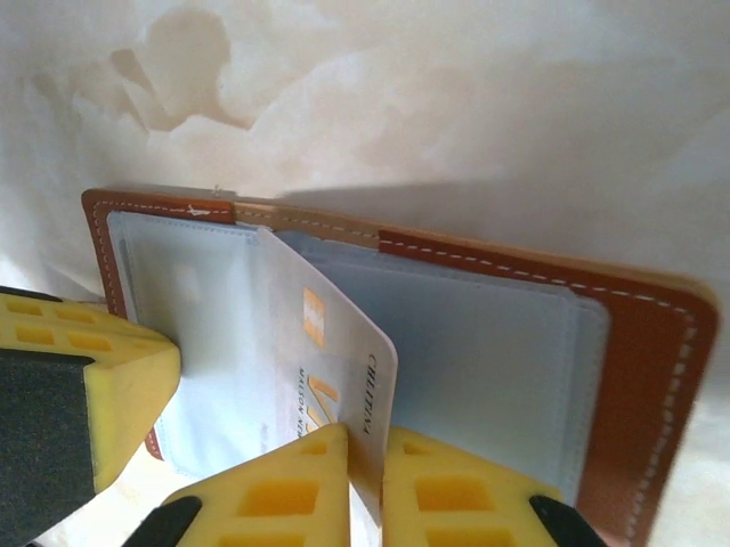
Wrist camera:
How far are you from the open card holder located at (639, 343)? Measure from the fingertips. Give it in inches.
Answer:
2.2
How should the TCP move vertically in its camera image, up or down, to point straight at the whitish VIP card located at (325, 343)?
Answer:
up
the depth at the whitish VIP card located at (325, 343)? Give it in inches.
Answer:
3.7
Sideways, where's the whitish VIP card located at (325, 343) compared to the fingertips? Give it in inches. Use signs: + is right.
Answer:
-0.3
